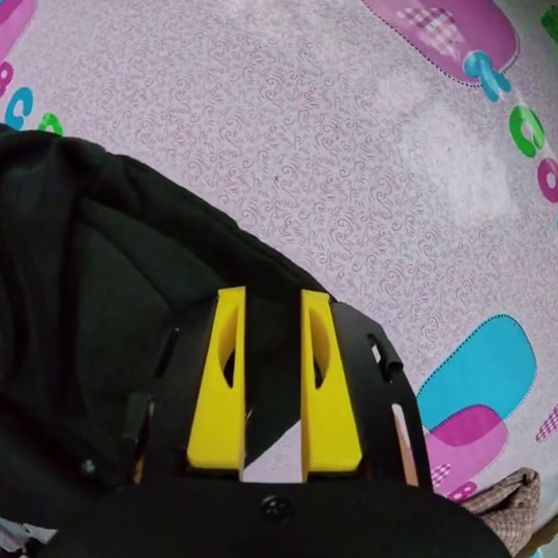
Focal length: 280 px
**Question:** Estimate the distance between the camera and the surface at (325, 164). Use centimeters.
**Answer:** 15.8 cm, roughly.

**Question:** What depth would a depth sensor at the camera report for the surface at (425, 279) in centimeters?
**Answer:** It's 17.2 cm away.

**Question:** Checking: how far is the surface at (323, 41) from my camera right now in centimeters?
**Answer:** 14.0 cm, roughly.

**Question:** How far is the surface at (451, 99) located from the surface at (325, 164) in centimeters?
**Answer:** Roughly 10.1 cm in a straight line.

**Question:** Tell me the distance from the viewpoint to the surface at (329, 234). Use centimeters.
**Answer:** Roughly 16.7 cm.

**Question:** If you measured straight from the surface at (323, 41) to the surface at (319, 499) with a ruler, what would you get in centimeters?
**Answer:** About 21.4 cm.

**Question:** Give the depth of the surface at (421, 284) relative to the camera. Use centimeters.
**Answer:** Maybe 17.3 cm.

